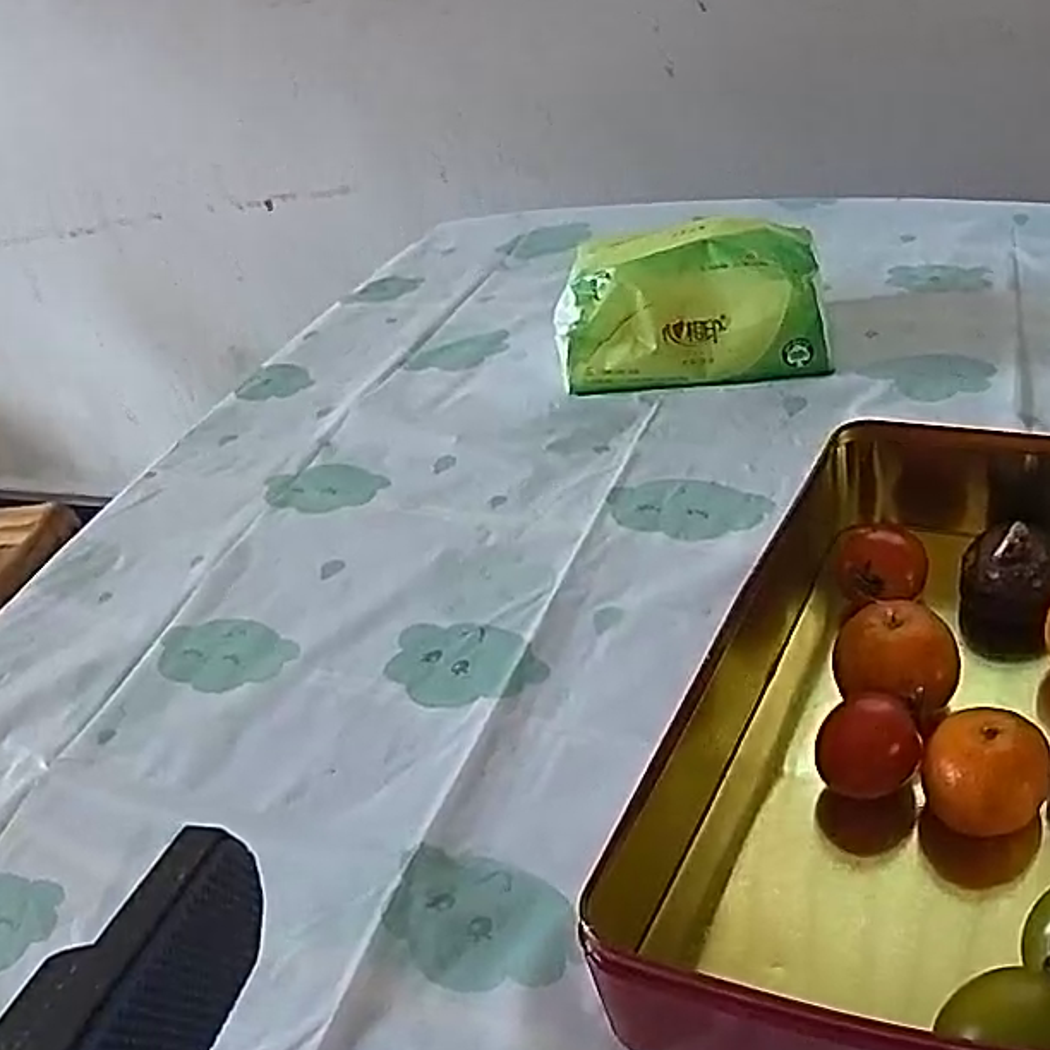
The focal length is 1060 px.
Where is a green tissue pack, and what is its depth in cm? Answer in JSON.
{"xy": [699, 302], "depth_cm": 51.4}
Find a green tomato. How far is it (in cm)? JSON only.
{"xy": [1004, 1007], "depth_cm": 21.0}
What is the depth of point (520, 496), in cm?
47.3
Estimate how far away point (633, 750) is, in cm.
33.8
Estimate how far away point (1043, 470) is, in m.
0.371
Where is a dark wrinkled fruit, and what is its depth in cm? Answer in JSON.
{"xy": [1014, 565], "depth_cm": 35.0}
